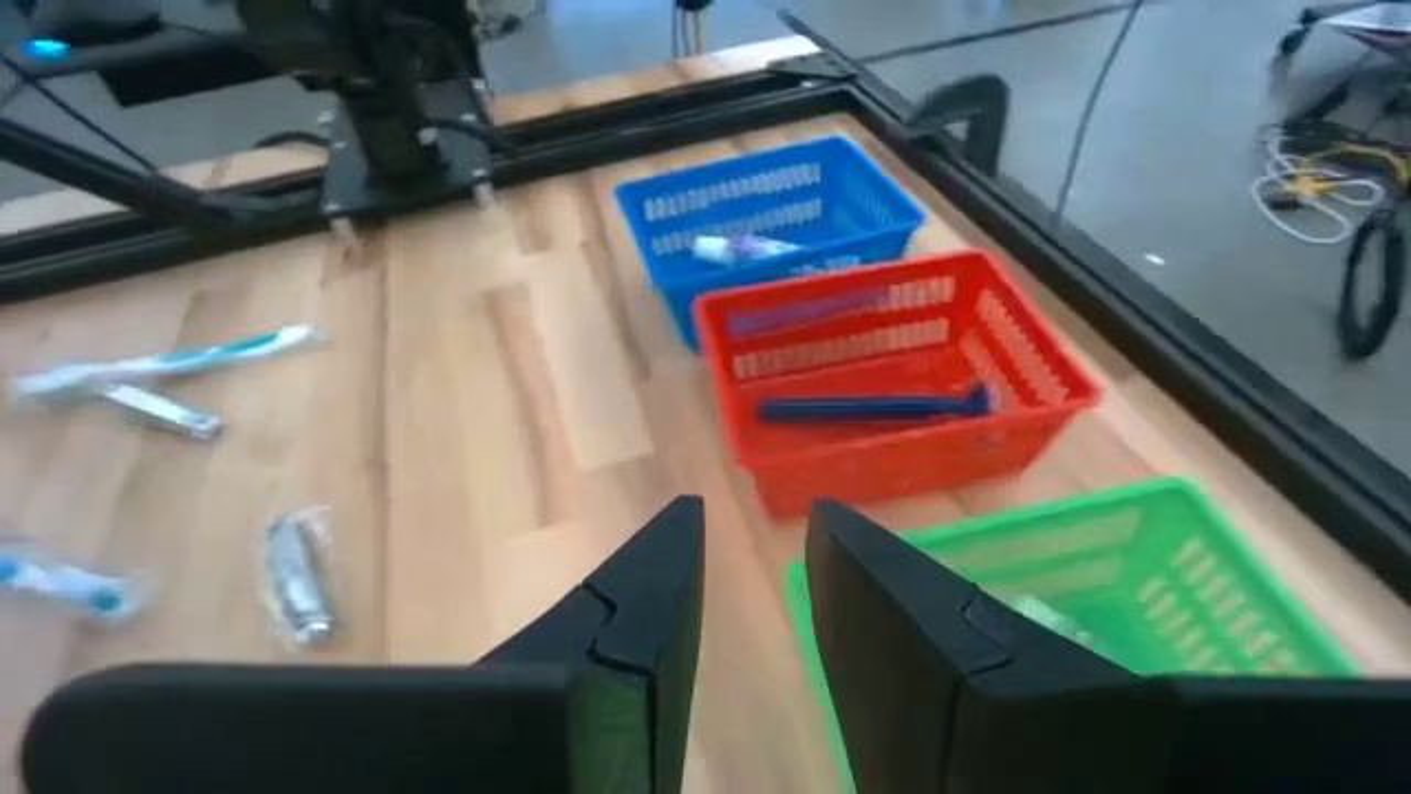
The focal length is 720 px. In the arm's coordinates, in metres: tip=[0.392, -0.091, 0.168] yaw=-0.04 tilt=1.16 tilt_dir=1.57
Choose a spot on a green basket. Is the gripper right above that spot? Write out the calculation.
Green basket: at (1103, 585)
Spot straight below the gripper: below the picture
Gap right in the picture ≈ 0.134 m
Gap up in the picture ≈ 0.087 m
Picture right, in the arm's axes = (cos(yaw), sin(yaw)) = (cos(-0.04), sin(-0.04)) = (0.999, -0.040)
Picture up, in the arm's axes = (-sin(yaw), cos(yaw)) = (0.040, 0.999)
Move = gap right × picture right + gap up × picture up = 0.134 × (0.999, -0.040) + 0.087 × (0.040, 0.999) = (0.137, 0.082) m
New position = tip + move = (0.392, -0.091) + (0.137, 0.082) = (0.529, -0.009) m
Distance to move = √(0.137² + 0.082²) = 0.160 m
Lined up (within 0.02 m)? 0.160 ≥ 0.02, so no
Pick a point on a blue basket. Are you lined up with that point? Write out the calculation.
Blue basket: at (759, 210)
Spot straight below the gripper: below the picture
Gap right in the picture ≈ 0.014 m
Gap up in the picture ≈ 0.360 m
Picture right, in the arm's axes = (cos(yaw), sin(yaw)) = (cos(-0.04), sin(-0.04)) = (0.999, -0.040)
Picture up, in the arm's axes = (-sin(yaw), cos(yaw)) = (0.040, 0.999)
Move = gap right × picture right + gap up × picture up = 0.014 × (0.999, -0.040) + 0.360 × (0.040, 0.999) = (0.028, 0.359) m
New position = tip + move = (0.392, -0.091) + (0.028, 0.359) = (0.420, 0.268) m
Distance to move = √(0.028² + 0.359²) = 0.360 m
Lined up (within 0.02 m)? 0.360 ≥ 0.02, so no
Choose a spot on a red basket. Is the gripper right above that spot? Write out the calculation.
Red basket: at (916, 362)
Spot straight below the gripper: below the picture
Gap right in the picture ≈ 0.089 m
Gap up in the picture ≈ 0.225 m
Picture right, in the arm's axes = (cos(yaw), sin(yaw)) = (cos(-0.04), sin(-0.04)) = (0.999, -0.040)
Picture up, in the arm's axes = (-sin(yaw), cos(yaw)) = (0.040, 0.999)
Move = gap right × picture right + gap up × picture up = 0.089 × (0.999, -0.040) + 0.225 × (0.040, 0.999) = (0.098, 0.221) m
New position = tip + move = (0.392, -0.091) + (0.098, 0.221) = (0.490, 0.130) m
Distance to move = √(0.098² + 0.221²) = 0.242 m
Lined up (within 0.02 m)? 0.242 ≥ 0.02, so no
